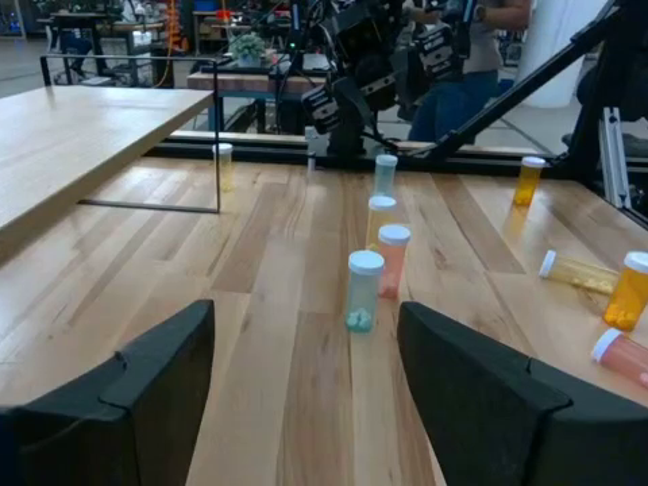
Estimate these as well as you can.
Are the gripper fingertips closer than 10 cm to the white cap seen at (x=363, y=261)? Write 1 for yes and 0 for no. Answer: 0
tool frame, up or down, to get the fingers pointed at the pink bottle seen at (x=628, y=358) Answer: down
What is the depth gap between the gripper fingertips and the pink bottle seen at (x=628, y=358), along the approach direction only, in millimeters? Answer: 169
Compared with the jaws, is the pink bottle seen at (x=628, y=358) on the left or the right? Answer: right
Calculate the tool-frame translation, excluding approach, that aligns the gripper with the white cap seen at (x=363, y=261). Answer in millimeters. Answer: right: 56, down: 68
